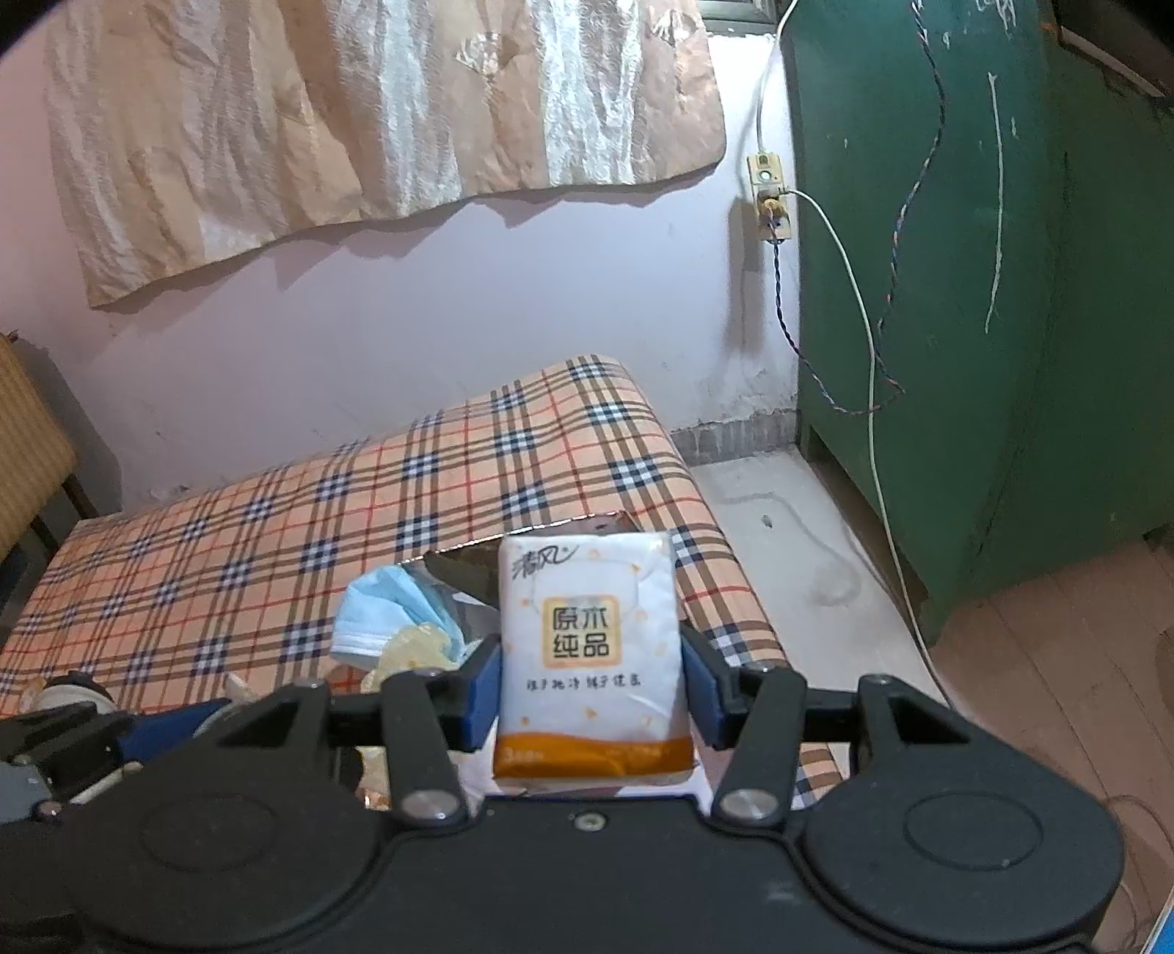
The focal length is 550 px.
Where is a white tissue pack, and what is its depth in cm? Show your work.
Pixel: (593, 680)
Edges: (503, 656), (680, 656)
Size in the image = 680 - 503 = 177 px
True size ~ 4.3 cm
Distance from the camera = focal length * true size / size in the image = 550 * 4.3 / 177 = 13.4 cm
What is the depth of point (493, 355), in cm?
102.6
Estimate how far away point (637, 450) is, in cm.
49.8
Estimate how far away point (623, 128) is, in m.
0.769
